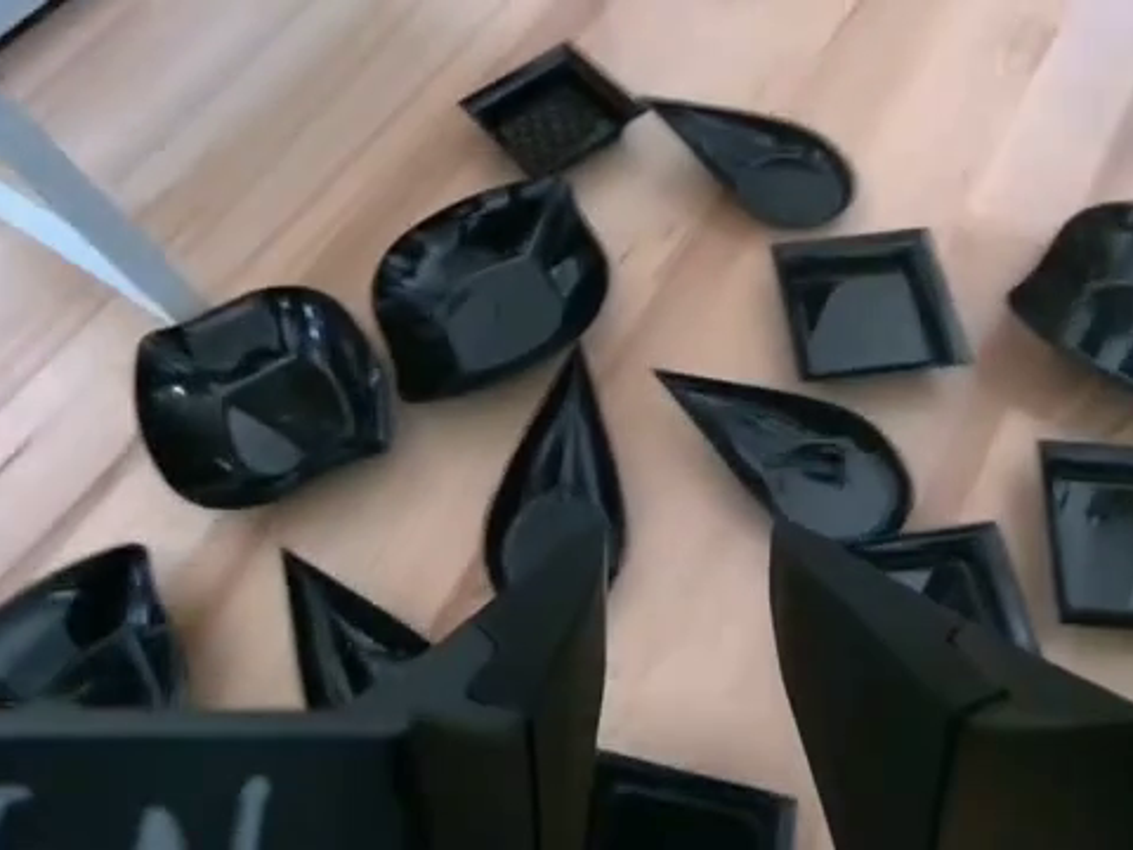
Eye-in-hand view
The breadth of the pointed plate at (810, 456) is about 41 mm.
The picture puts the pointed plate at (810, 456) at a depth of 266 mm.
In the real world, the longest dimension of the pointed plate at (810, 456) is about 81 mm.
